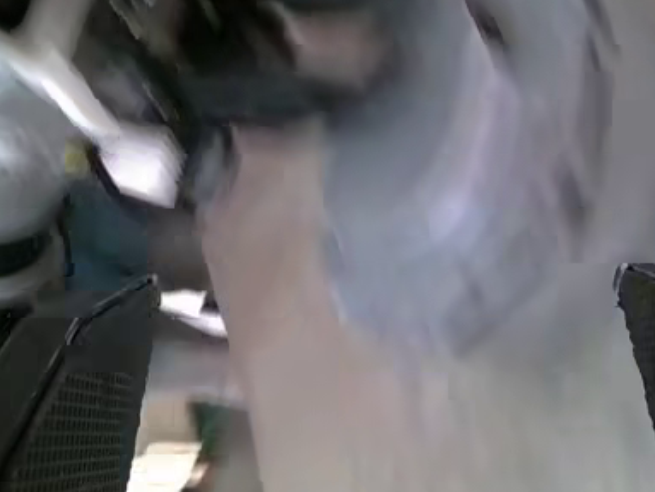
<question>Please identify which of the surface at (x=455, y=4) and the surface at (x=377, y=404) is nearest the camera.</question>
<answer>surface at (x=455, y=4)</answer>
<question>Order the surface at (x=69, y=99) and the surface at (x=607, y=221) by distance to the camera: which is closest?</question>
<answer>surface at (x=607, y=221)</answer>
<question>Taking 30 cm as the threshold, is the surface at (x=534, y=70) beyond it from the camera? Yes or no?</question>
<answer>no</answer>
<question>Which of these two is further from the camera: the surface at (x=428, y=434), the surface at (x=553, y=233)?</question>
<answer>surface at (x=428, y=434)</answer>
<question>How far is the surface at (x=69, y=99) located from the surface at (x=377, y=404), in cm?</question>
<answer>13</answer>
